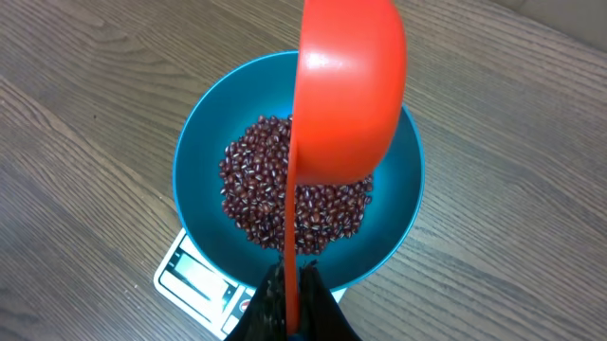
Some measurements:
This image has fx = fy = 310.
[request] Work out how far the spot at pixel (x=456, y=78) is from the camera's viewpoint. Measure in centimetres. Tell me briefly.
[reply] Roughly 31.6 cm.
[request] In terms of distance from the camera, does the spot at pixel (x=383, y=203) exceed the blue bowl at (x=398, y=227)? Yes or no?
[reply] Yes.
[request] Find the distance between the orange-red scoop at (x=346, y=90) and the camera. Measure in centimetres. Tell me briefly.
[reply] About 9.2 cm from the camera.
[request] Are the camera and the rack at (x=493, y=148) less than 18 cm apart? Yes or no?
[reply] This photo doesn't show any rack.
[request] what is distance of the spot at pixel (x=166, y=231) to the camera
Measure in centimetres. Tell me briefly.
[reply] Roughly 30.5 cm.
